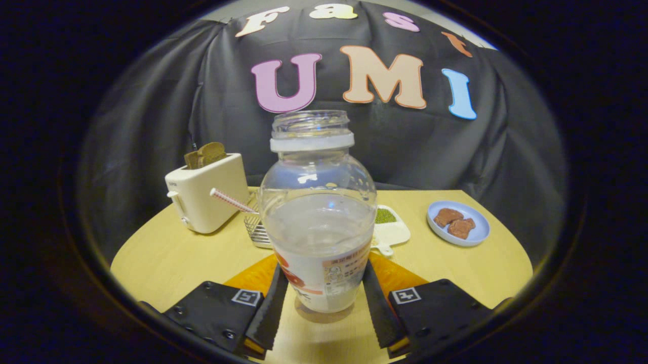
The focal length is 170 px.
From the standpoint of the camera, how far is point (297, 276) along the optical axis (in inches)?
3.47

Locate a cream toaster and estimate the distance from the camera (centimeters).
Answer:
(207,197), 28.7 centimeters

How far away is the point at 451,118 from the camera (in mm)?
478

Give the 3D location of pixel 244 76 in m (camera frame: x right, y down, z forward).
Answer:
(-0.365, -0.566, 0.487)

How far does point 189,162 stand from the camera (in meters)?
0.290

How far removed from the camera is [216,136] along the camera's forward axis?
62.5cm

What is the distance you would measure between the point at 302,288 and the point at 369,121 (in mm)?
604

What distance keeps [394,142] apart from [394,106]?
0.159m

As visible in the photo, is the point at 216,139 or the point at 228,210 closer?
the point at 228,210

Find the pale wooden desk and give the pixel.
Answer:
(162, 258)

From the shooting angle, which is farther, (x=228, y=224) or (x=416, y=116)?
(x=416, y=116)

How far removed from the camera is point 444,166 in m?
0.567

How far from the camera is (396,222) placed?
1.155 ft

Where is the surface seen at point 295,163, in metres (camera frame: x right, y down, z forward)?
(-0.015, -0.014, 0.078)

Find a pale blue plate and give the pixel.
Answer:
(476,233)

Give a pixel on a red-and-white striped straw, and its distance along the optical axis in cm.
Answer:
(230, 200), 21.7 cm

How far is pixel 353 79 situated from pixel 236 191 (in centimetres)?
58.0

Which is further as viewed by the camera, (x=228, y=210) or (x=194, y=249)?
(x=228, y=210)

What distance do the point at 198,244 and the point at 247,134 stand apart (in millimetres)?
541

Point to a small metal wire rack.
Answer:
(255, 231)

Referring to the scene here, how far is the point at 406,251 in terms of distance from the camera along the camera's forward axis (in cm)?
27.8

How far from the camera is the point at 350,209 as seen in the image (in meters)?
0.077

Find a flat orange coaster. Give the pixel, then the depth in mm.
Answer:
(253, 277), 90 mm
